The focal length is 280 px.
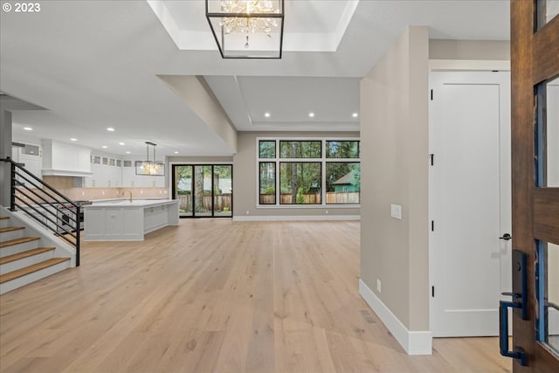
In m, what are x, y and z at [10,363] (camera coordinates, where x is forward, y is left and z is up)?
(2.07, 2.00, -1.32)

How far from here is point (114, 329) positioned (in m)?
2.55

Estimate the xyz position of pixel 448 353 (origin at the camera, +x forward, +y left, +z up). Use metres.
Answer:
(2.22, -1.35, -1.33)

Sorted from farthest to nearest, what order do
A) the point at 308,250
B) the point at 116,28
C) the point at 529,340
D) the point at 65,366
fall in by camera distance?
the point at 308,250 → the point at 116,28 → the point at 65,366 → the point at 529,340

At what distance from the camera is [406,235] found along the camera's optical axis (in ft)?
7.52

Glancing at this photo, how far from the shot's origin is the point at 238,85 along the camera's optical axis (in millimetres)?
5629

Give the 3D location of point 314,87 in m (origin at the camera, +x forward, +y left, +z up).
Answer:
(6.00, -0.76, 2.12)

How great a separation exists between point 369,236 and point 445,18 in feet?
6.93

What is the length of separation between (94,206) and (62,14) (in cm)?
548

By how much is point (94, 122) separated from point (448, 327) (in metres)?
7.16

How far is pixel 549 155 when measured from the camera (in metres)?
0.76

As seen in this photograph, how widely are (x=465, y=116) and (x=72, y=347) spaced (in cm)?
381

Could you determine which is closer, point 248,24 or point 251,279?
point 248,24

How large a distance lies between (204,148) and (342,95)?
514 centimetres

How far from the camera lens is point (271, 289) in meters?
3.54

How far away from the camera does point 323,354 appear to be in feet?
7.22

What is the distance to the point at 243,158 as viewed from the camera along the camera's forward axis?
10.6 m

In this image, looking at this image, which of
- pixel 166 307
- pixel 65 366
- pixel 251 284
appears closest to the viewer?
pixel 65 366

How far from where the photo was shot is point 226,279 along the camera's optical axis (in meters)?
3.90

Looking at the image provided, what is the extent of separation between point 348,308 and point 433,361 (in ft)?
3.18

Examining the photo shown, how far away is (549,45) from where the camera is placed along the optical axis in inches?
28.2

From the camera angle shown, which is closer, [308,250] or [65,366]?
[65,366]

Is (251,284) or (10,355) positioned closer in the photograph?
(10,355)
